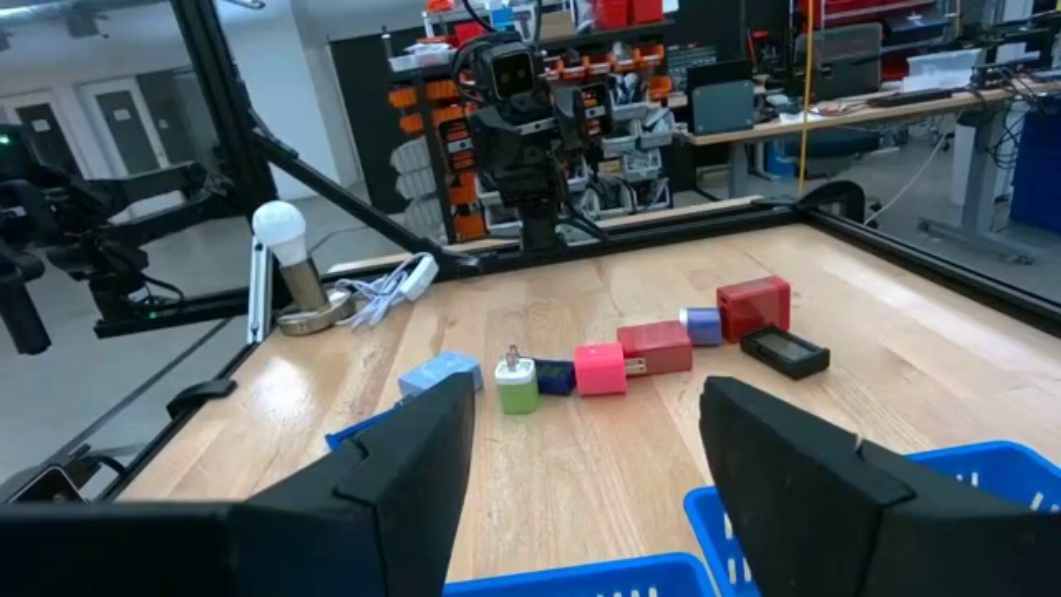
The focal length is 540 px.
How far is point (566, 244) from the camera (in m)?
0.752
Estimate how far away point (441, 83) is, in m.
2.651
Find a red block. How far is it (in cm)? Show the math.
Pixel: (753, 300)
Edge pixels: (722, 315), (789, 301)
Apparent size = √((789 - 722)² + (315 - 301)²) = 68 px
Actual size ≈ 5.7 cm
Distance = focal length × actual size / apparent size = 540 × 5.7 / 68 = 45.3 cm
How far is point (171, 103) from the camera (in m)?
4.579
